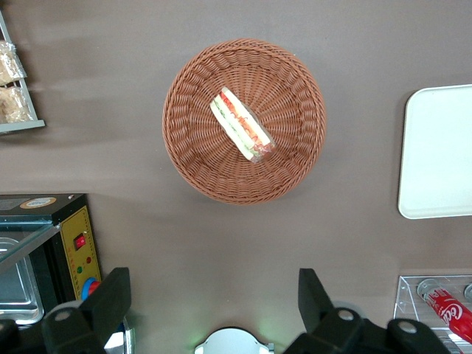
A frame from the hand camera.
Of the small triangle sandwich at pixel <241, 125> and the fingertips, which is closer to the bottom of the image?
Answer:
the fingertips
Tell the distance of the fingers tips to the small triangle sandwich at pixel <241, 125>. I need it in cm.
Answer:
about 33.8 cm
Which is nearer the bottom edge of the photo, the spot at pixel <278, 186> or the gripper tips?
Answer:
the gripper tips
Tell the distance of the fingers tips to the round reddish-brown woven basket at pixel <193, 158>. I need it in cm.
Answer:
about 42.3 cm
